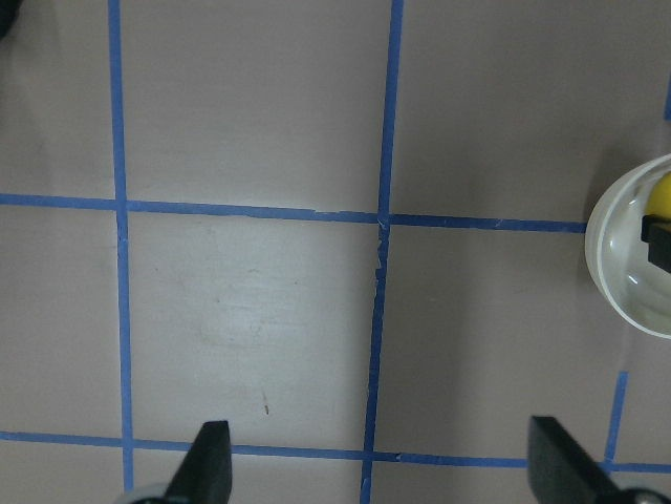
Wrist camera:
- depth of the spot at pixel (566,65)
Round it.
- 17 inches
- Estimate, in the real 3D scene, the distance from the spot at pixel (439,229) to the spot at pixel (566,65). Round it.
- 7 inches
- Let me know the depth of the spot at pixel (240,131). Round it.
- 17 inches
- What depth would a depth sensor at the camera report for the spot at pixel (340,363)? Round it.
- 19 inches
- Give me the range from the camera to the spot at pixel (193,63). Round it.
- 17 inches
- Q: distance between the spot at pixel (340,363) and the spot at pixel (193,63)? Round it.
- 12 inches
